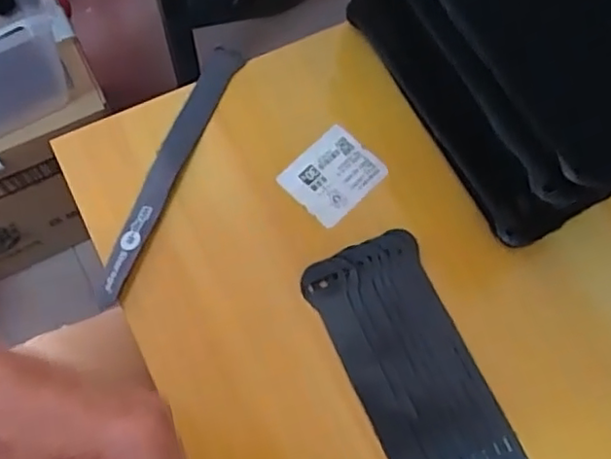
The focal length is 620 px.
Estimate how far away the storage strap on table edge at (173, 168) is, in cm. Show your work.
Edges: (231, 49), (101, 295)
Physical span ~ 17.8 cm
Span in the image = sqrt((231 - 101)**2 + (295 - 49)**2) = 278 px
Depth = focal length * physical span / span in the image = 620 * 17.8 / 278 = 39.7 cm
